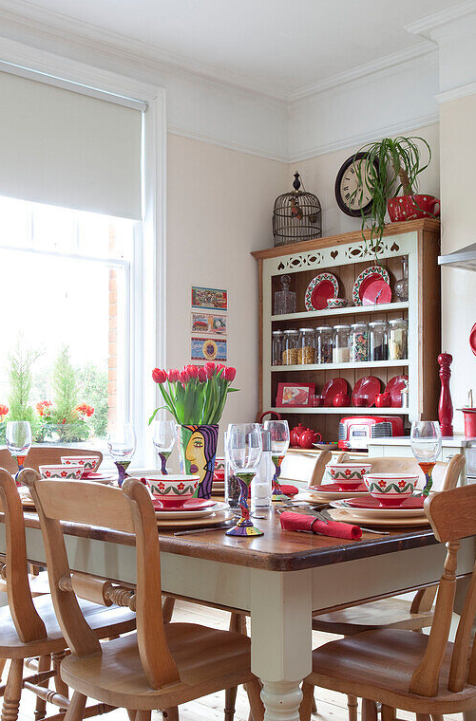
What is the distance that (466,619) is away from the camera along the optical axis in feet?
4.88

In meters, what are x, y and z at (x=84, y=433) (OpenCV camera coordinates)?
(-0.82, 0.39, 4.38)

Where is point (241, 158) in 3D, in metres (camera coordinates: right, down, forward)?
(0.02, -1.22, 5.10)

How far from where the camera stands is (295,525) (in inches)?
62.4

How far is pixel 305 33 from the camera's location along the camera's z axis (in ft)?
14.4

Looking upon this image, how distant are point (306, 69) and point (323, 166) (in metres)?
0.58

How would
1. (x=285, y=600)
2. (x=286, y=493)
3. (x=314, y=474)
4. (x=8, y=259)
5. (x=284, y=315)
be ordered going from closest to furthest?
(x=285, y=600) < (x=286, y=493) < (x=314, y=474) < (x=8, y=259) < (x=284, y=315)

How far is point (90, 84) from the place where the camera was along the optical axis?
4390 millimetres

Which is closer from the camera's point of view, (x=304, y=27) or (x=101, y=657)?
(x=101, y=657)

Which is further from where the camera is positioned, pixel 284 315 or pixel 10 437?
pixel 284 315

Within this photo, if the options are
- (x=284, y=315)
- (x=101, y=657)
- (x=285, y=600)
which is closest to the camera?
(x=285, y=600)

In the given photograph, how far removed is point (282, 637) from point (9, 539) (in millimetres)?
744

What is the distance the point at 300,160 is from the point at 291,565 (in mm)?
4298

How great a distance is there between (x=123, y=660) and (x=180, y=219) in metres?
3.38

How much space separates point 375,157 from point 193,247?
3.72 feet

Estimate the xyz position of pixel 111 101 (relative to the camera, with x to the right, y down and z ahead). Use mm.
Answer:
(-679, -1391, 4505)

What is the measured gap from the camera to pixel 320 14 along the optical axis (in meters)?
4.19

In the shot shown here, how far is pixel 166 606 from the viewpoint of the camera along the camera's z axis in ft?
7.92

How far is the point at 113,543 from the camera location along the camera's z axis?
1.73m

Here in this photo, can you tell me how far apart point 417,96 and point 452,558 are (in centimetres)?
375

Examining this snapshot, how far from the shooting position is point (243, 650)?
5.79 feet

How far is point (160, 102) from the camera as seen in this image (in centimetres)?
467

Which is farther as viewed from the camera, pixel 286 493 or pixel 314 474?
pixel 314 474
